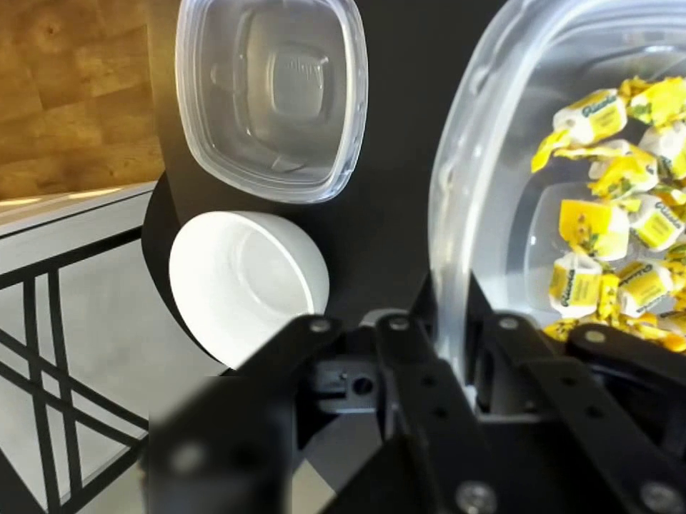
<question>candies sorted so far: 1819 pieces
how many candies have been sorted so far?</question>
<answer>1819 pieces have been sorted so far.</answer>
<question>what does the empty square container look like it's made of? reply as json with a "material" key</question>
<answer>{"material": "clear plastic"}</answer>
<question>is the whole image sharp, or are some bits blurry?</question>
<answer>some blur, mainly on the gripper up close</answer>
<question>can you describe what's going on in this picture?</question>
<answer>a black gripper is holding the rim of a clear container with wrapped yellow and white candies in it. below it on a dark surface there's an empty clear container and a white bowl. off to the left you can see a wood-look floor and a pale area crossed by black lines.</answer>
<question>How far apart are the white bowl at (247, 279) and the surface at (438, 137) in real space, point to point? Answer in a sentence.</question>
<answer>Measured in 3D, the distance from the white bowl at (247, 279) to the surface at (438, 137) is 9.7 inches.</answer>
